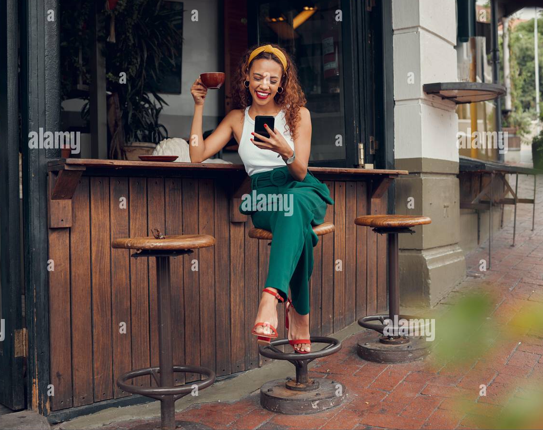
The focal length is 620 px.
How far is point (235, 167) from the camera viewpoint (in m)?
3.20

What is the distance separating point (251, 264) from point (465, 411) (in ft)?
4.81

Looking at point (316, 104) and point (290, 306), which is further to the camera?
point (316, 104)

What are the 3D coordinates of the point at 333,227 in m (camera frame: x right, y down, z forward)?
(0.31, 0.06, 3.08)

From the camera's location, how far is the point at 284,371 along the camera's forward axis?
3724 mm

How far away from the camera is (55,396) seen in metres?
2.89

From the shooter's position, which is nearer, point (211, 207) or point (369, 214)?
point (211, 207)

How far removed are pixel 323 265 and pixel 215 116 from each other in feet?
9.25

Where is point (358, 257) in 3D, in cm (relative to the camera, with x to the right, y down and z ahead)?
(64, 31, 452)

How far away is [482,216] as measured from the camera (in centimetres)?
676

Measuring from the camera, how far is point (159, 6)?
18.1ft

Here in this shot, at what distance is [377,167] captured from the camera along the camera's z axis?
15.7 feet

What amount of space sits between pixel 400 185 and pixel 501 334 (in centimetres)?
139

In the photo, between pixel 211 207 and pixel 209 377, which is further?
pixel 211 207

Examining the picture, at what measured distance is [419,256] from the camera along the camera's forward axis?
4.64 m

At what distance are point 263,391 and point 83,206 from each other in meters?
1.28

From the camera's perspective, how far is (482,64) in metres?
10.4

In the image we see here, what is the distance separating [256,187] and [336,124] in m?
1.83

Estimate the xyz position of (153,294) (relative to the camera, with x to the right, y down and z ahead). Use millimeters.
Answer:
(-628, 421, 3264)

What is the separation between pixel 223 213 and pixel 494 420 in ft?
5.84

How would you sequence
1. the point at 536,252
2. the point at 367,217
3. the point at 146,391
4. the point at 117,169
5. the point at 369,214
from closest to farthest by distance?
1. the point at 146,391
2. the point at 117,169
3. the point at 367,217
4. the point at 369,214
5. the point at 536,252

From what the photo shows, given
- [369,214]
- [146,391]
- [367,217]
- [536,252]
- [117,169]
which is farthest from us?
[536,252]

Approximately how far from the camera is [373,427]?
279 cm
